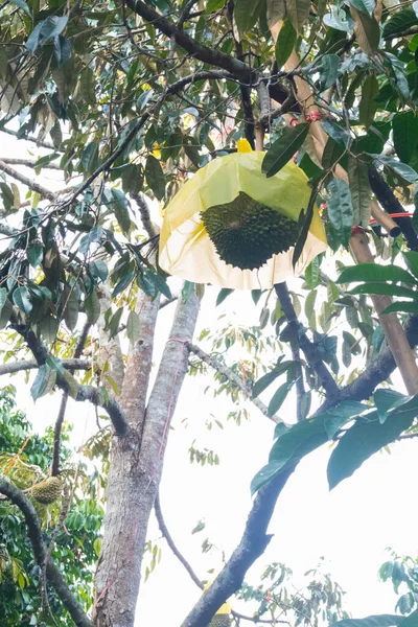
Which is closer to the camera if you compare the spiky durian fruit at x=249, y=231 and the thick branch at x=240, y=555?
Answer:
The spiky durian fruit.
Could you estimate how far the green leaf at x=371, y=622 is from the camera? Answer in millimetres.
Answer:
Roughly 1535 millimetres.
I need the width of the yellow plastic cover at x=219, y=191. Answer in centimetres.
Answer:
Roughly 31.6 centimetres.
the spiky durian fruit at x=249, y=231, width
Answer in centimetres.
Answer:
Roughly 19.1 centimetres.
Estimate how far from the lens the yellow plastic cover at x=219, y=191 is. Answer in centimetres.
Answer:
Roughly 180.8 centimetres.
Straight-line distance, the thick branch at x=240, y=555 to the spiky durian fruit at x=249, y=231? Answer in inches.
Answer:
Roughly 44.3 inches.
